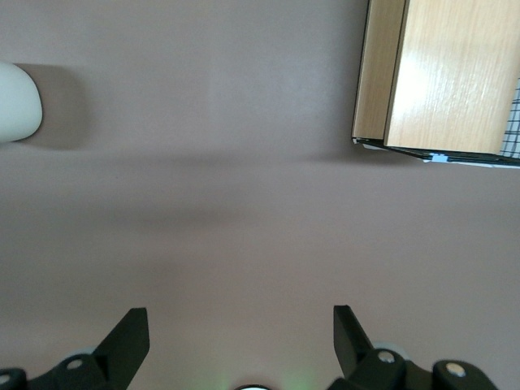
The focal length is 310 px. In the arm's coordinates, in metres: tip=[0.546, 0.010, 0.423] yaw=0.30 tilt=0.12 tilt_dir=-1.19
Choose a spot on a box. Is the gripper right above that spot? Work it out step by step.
Box: at (442, 72)
Where the gripper would land: (256, 168)
Error right in the image ≈ 0.239 m
Error up in the image ≈ 0.139 m
Image right, in the arm's axes = (cos(yaw), sin(yaw)) = (cos(0.30), sin(0.30)) = (0.955, 0.296)
Image up, in the arm's axes = (-sin(yaw), cos(yaw)) = (-0.296, 0.955)
Move = error right · image right + error up · image up = 0.239 · (0.955, 0.296) + 0.139 · (-0.296, 0.955) = (0.187, 0.203) m
Goal = tip + move = (0.546, 0.010) + (0.187, 0.203) = (0.733, 0.213) m
Length of the move = √(0.187² + 0.203²) = 0.276 m
Lined up (within 0.02 m)? 0.276 ≥ 0.02, so no
